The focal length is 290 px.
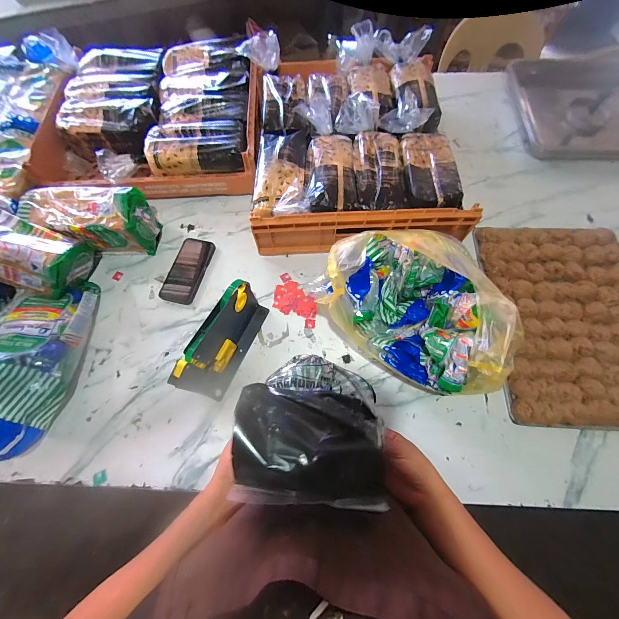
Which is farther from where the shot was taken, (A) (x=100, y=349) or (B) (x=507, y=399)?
(A) (x=100, y=349)

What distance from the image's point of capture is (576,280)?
0.619m

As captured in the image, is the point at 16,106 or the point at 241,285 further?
the point at 16,106

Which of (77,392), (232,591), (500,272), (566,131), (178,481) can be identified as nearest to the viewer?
(232,591)

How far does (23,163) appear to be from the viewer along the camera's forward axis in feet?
2.300

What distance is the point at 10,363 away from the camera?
51.2 cm

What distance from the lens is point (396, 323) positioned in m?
0.554

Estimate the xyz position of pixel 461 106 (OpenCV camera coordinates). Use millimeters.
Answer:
(475, -635, 899)

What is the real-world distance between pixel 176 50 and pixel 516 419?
1.296 m

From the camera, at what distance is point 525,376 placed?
579 millimetres

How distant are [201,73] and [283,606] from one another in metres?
1.103

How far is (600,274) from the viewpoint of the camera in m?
0.647

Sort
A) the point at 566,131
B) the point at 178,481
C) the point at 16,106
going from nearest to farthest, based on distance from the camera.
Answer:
the point at 178,481
the point at 16,106
the point at 566,131

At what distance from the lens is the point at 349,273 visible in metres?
0.421

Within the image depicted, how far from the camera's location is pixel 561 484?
505mm

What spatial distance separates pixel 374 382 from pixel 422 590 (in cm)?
39.2

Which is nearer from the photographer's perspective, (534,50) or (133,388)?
(133,388)

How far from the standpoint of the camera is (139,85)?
797 millimetres

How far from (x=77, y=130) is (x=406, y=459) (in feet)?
3.440

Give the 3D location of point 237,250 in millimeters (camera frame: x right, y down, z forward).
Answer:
(-178, -147, 714)

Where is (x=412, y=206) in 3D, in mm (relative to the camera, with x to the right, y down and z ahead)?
(218, -218, 610)

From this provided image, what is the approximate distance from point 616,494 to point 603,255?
0.498 meters

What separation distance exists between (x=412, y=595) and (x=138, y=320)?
0.673 m
